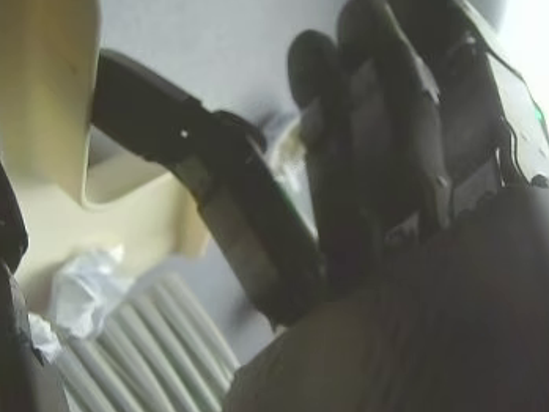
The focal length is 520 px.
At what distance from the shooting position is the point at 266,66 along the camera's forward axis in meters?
0.27

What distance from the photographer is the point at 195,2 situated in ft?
0.70

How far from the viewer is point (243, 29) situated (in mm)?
244

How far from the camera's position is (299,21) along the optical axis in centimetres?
27.5

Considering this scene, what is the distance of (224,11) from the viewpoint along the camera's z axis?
228 millimetres
